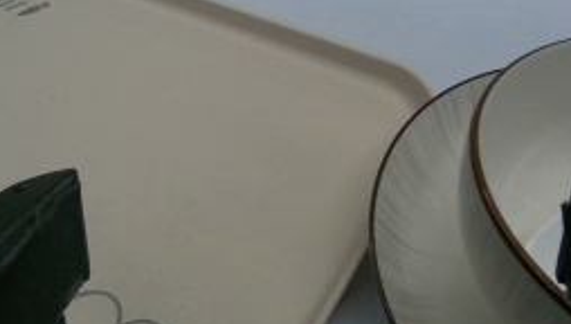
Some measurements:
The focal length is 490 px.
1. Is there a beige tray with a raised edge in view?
Yes, there is.
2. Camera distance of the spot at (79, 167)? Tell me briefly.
Approximately 21.9 centimetres.
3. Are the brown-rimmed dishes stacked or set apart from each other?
The brown-rimmed dishes are stacked, one inside the other.
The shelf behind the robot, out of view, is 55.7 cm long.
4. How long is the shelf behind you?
55.7 cm
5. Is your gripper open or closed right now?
It's open.
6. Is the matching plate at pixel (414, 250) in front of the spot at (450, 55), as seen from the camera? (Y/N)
Y.
